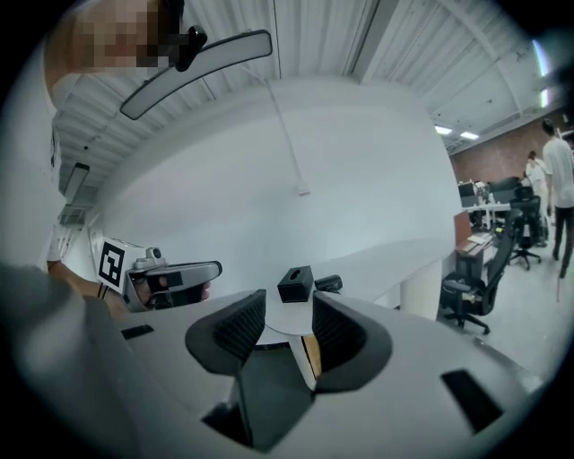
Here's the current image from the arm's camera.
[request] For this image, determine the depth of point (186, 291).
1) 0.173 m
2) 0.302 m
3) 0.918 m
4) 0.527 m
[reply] 1)
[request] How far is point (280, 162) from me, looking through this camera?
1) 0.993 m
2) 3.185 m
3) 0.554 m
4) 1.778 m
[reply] 1)
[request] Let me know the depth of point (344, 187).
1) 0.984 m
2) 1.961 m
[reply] 1)
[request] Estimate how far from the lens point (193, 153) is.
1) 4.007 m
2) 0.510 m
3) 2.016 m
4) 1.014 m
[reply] 4)
